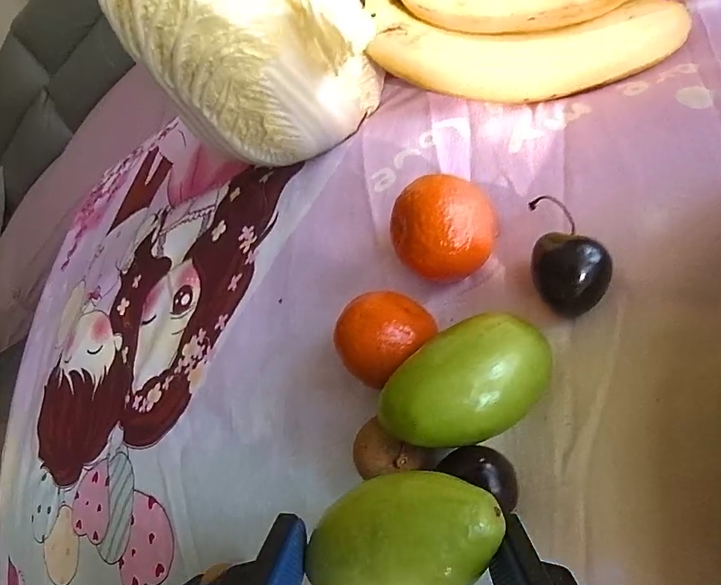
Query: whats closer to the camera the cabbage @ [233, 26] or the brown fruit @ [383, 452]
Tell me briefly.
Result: That's the brown fruit.
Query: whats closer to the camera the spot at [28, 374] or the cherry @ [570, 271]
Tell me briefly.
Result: That's the cherry @ [570, 271].
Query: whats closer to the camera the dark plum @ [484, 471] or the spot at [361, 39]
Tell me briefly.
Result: That's the dark plum @ [484, 471].
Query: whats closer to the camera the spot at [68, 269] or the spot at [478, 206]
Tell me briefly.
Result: That's the spot at [478, 206].
